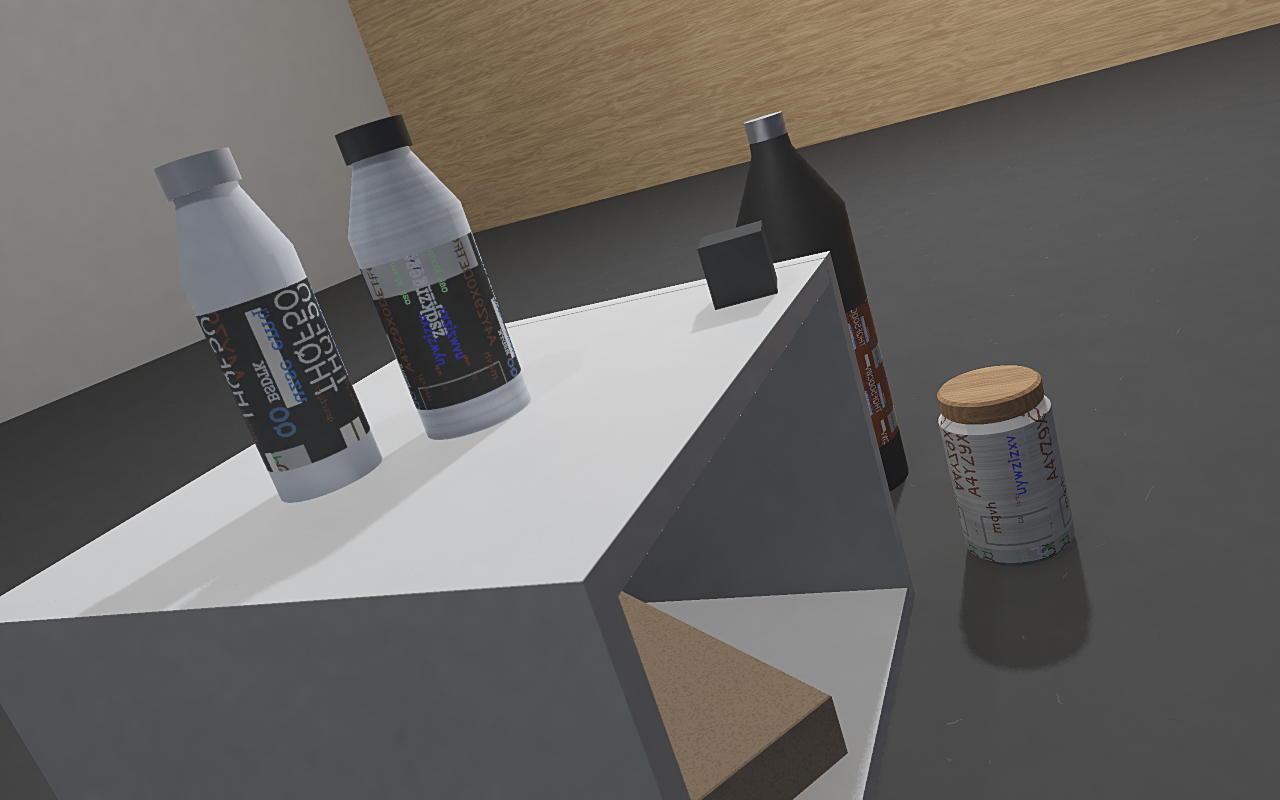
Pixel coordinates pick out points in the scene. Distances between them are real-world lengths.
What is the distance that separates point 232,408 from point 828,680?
185.1cm

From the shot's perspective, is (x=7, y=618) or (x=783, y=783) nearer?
(x=7, y=618)

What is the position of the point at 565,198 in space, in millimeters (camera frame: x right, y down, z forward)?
(-351, -950, 4398)

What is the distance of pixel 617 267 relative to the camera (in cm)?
228.4

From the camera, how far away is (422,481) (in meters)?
0.374

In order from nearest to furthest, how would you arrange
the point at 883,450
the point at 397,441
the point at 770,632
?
the point at 397,441, the point at 770,632, the point at 883,450

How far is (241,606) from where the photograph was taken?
1.009 ft

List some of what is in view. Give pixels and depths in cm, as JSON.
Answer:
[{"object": "cube", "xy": [738, 265], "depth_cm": 48.7}, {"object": "bottle", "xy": [429, 285], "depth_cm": 39.7}]

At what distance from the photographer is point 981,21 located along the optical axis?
3.203 m

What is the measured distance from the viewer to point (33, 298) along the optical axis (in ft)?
10.931

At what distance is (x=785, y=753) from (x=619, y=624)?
23.0 cm

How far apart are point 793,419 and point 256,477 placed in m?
0.311

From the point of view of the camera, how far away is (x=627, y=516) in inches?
11.05

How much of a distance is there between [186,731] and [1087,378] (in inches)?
30.56

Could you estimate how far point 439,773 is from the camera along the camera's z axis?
0.304 metres

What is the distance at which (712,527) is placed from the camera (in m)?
0.636

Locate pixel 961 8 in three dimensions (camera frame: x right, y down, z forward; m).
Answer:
(1.110, -1.351, 3.218)

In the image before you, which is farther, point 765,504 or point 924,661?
point 765,504
